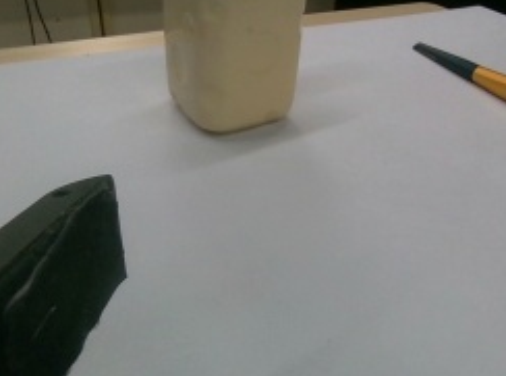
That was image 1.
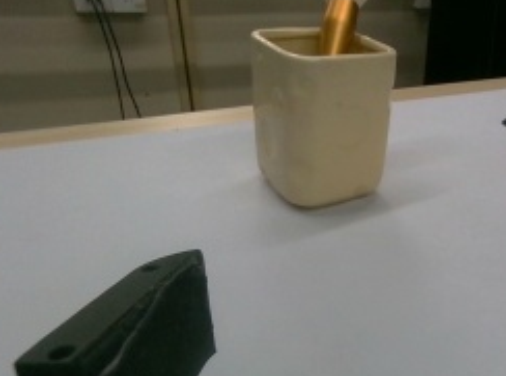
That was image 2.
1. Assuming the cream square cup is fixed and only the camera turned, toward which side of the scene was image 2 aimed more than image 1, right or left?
left
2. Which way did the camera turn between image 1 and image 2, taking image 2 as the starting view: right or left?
right
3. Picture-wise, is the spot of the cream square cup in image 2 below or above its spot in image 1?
below
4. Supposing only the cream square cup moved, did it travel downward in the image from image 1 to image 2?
yes
